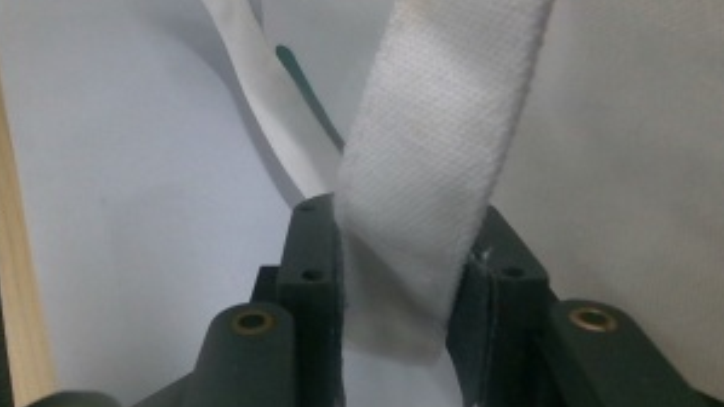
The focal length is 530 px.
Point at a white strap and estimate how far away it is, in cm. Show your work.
Position in the image: (461, 98)
Opposite edges: (363, 97), (506, 144)
Apparent span = √((506 - 363)² + (144 - 97)²) = 151 px
Physical span ≈ 2.3 cm
Depth = focal length × physical span / apparent span = 530 × 2.3 / 151 = 8.1 cm
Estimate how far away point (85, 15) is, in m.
0.330
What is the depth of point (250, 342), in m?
0.066
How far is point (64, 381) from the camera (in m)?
0.201
